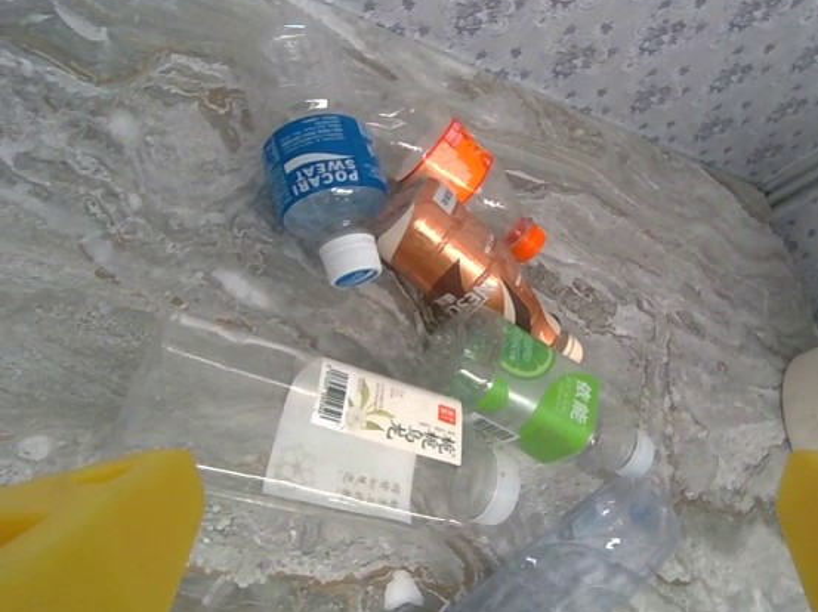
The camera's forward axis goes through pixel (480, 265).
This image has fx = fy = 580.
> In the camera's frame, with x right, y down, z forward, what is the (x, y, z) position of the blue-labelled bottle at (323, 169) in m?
-0.084, -0.051, 0.308
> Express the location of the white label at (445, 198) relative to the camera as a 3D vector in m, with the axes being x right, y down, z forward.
-0.020, -0.039, 0.341
